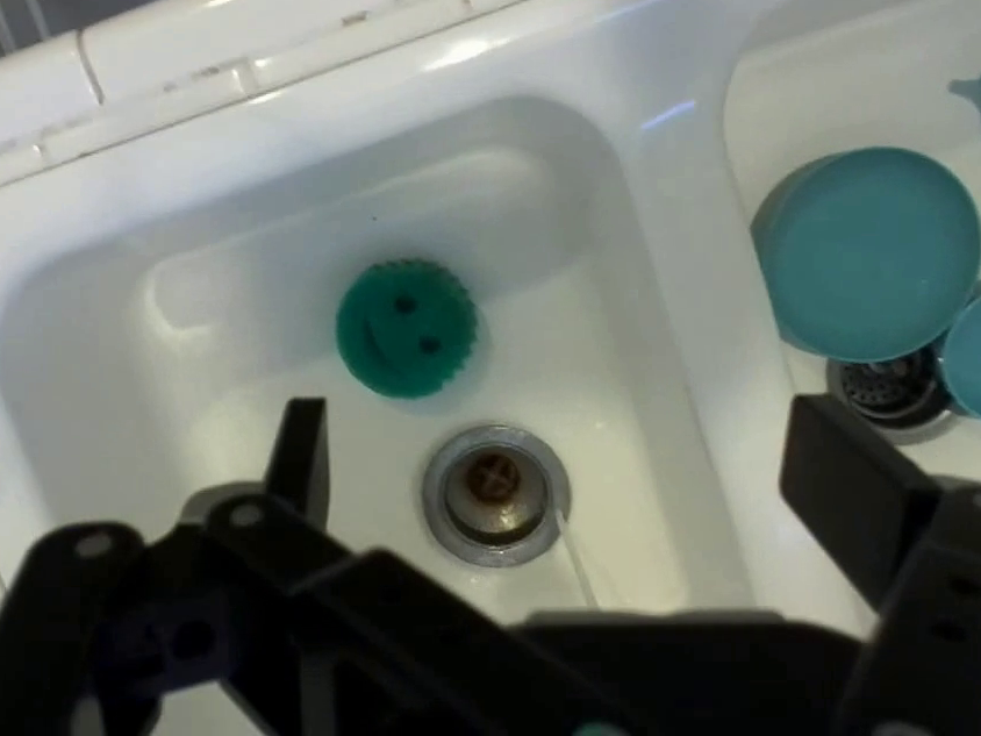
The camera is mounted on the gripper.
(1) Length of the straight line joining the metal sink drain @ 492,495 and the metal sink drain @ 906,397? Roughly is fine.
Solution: The distance from the metal sink drain @ 492,495 to the metal sink drain @ 906,397 is 308 mm.
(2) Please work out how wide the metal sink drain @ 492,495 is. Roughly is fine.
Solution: The metal sink drain @ 492,495 measures 112 mm across.
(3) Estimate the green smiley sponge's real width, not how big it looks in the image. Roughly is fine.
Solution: The width of the green smiley sponge is 99 mm.
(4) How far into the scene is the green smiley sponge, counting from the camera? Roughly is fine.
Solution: From the viewpoint of this photo, the green smiley sponge is 596 mm away.
